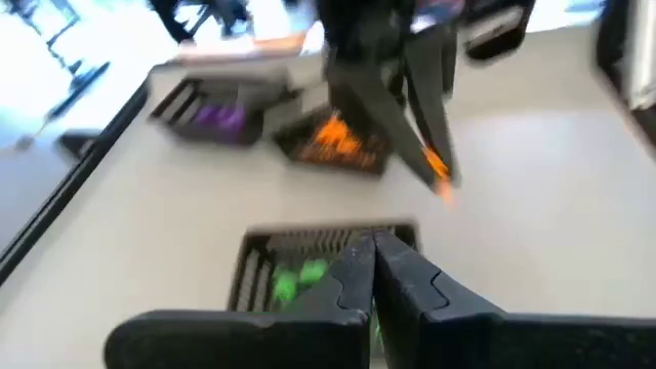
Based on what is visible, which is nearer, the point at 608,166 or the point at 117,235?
the point at 608,166

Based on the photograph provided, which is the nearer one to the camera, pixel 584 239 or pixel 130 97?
pixel 584 239

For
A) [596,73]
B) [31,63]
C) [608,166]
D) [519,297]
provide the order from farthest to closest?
1. [31,63]
2. [596,73]
3. [608,166]
4. [519,297]

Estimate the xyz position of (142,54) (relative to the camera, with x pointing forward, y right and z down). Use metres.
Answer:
(2.650, -1.513, -1.069)

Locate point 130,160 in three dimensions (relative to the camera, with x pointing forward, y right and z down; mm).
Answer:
(486, -295, -40)

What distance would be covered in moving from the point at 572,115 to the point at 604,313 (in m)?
0.248

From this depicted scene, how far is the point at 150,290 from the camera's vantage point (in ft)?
1.131

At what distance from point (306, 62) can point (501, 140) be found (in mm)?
330

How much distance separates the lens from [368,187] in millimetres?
385

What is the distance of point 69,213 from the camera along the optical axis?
0.436 m

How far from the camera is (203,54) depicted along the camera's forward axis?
0.637m

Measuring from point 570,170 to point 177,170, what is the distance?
480 millimetres

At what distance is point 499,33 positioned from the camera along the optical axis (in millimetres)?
204

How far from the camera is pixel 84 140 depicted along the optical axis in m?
0.498

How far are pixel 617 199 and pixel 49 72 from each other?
3.712 m

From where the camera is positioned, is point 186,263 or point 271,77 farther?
point 271,77

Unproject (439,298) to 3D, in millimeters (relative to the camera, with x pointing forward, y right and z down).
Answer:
(62, 20, 21)

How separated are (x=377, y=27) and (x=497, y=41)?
0.263 feet

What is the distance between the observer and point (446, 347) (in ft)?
0.159

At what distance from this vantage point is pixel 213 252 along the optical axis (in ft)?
1.189

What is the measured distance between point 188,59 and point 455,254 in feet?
1.922

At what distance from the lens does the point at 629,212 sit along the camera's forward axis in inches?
12.41

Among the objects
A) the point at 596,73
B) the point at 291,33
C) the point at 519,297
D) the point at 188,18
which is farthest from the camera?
the point at 188,18
